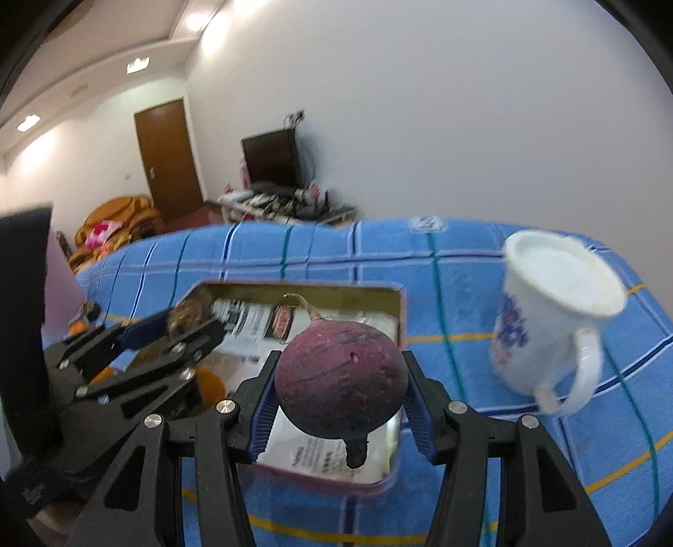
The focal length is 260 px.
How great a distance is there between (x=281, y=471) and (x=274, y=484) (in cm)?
5.2

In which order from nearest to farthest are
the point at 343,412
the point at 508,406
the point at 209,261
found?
the point at 343,412, the point at 508,406, the point at 209,261

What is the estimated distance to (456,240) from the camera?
0.240 meters

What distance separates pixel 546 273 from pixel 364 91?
1.378 m

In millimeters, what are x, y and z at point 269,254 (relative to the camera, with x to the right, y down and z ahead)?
(-77, -39, 275)

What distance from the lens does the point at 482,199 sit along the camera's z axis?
3.059 feet

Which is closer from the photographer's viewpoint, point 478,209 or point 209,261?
point 209,261

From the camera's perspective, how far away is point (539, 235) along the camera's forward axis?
0.153m

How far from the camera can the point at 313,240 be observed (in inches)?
10.81

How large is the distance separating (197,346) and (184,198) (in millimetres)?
4597

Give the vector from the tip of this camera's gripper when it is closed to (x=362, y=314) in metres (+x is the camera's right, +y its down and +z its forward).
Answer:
(0.020, -0.015, 0.102)

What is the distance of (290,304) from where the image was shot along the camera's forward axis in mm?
241

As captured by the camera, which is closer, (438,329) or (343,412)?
(343,412)

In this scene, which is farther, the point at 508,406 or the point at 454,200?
the point at 454,200

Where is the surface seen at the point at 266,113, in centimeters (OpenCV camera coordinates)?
(-60.2, -145.1, 170.1)

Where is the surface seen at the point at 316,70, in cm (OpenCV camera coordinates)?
(-14.3, -135.5, 115.5)

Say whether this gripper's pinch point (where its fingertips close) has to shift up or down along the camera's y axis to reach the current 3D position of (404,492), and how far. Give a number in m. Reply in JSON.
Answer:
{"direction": "down", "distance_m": 0.081}

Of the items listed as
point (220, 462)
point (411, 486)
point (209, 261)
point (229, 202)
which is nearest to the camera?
point (220, 462)

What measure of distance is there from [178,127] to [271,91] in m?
2.816

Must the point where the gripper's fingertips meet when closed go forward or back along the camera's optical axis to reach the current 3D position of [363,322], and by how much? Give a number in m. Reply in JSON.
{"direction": "forward", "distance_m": 0.099}

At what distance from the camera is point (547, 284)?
109mm

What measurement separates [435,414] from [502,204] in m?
1.098

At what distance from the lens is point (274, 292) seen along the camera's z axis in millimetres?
233

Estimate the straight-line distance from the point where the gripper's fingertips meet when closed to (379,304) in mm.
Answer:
100

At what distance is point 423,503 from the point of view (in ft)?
0.339

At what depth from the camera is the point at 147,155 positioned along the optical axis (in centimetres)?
285.2

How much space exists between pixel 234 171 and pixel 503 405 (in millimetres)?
3163
